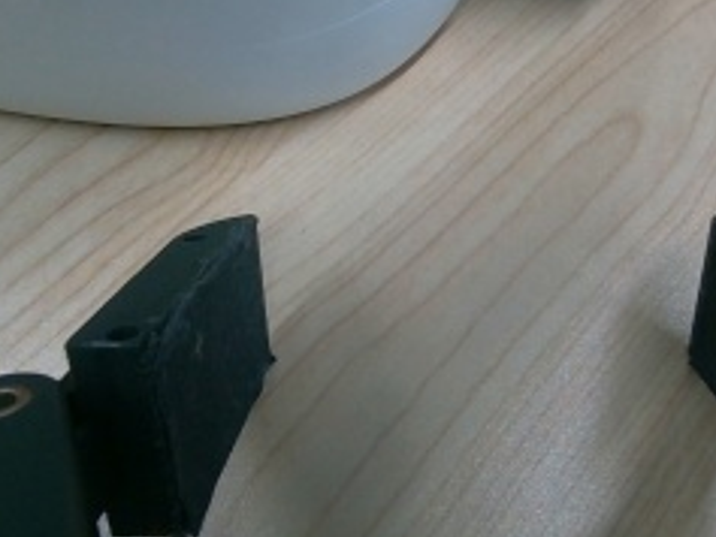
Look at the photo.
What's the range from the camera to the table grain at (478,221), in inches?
Approximately 4.5 inches.
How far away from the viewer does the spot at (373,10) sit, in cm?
That's 10.9 centimeters.
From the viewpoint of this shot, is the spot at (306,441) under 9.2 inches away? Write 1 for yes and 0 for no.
1
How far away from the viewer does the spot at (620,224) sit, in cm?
Looks like 11.1 centimeters.
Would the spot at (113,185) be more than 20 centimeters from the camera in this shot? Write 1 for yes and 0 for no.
0
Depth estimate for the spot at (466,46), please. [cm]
Close to 13.2 centimeters.
